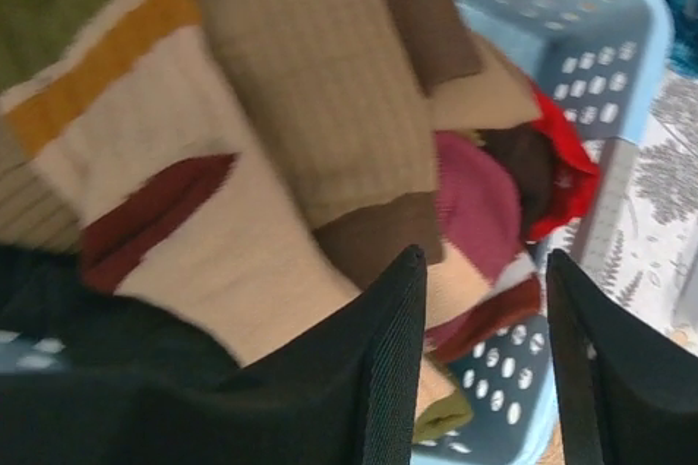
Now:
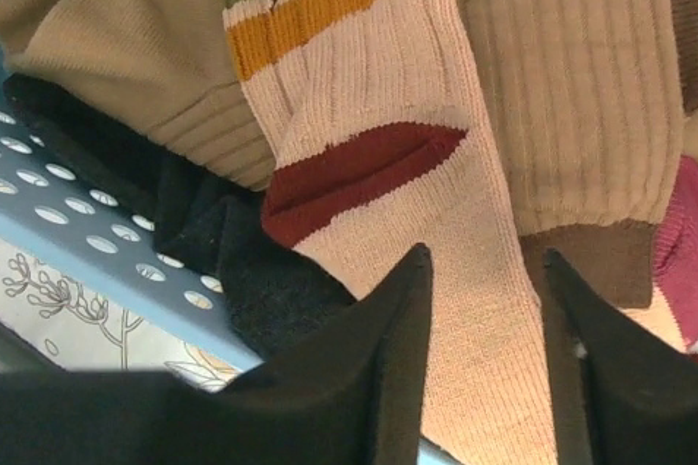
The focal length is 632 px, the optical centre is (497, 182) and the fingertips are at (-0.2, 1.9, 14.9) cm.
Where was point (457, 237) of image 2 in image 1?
[255, 242]
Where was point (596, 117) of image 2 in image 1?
[351, 118]
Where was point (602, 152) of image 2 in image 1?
[365, 144]
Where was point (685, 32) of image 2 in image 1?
[408, 34]
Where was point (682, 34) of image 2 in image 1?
[407, 35]
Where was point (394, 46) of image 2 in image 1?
[161, 97]
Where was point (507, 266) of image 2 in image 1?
[303, 255]
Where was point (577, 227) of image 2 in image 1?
[362, 210]
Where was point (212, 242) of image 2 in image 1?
[39, 308]
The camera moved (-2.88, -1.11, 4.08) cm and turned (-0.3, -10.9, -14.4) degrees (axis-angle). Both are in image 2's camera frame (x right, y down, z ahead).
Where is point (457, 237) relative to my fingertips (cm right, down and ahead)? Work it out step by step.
Match in image 1: (255, 242)
Lens distortion: small
Corrected for the turn = (255, 242) rotated by (0.3, 10.9, 14.4) degrees = (377, 191)
Disparity in x = 377 - 457 = -80 px
Pixels from centre = 377 - 497 = -120 px
Depth = (focal length * move right - pixels from centre * move ahead) / disparity = (632 * (-2.88) - (-120) * 4.08) / (-80) = (-1820.16 - (-489.6)) / (-80) = -1330.56 / (-80) = 16.6 cm
Right of the camera = (x - centre x) * depth / focal length = (457 - 497) * 16.6 / 632 = -1.1 cm
Down from the camera = (y - centre y) * depth / focal length = (237 - 182) * 16.6 / 632 = 1.4 cm
From the fingertips = (right, down, depth) - fingertips = (-1.1, 1.4, 16.6) - (-0.2, 1.9, 14.9) = (-0.9, -0.5, 1.7) cm
Between the fingers? maybe
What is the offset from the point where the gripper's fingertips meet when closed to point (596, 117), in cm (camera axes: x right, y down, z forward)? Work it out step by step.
Match in image 1: (351, 118)
Lens distortion: small
Corrected for the turn = (351, 118) rotated by (0.3, 10.9, 14.4) degrees = (493, 97)
Disparity in x = 493 - 596 = -103 px
Pixels from centre = 493 - 497 = -4 px
Depth = (focal length * move right - pixels from centre * move ahead) / disparity = (632 * (-2.88) - (-4) * 4.08) / (-103) = (-1820.16 - (-16.32)) / (-103) = -1803.84 / (-103) = 17.5 cm
Right of the camera = (x - centre x) * depth / focal length = (596 - 497) * 17.5 / 632 = 2.7 cm
Down from the camera = (y - centre y) * depth / focal length = (117 - 182) * 17.5 / 632 = -1.8 cm
From the fingertips = (right, down, depth) - fingertips = (2.7, -1.8, 17.5) - (-0.2, 1.9, 14.9) = (2.9, -3.7, 2.6) cm
Between the fingers? no
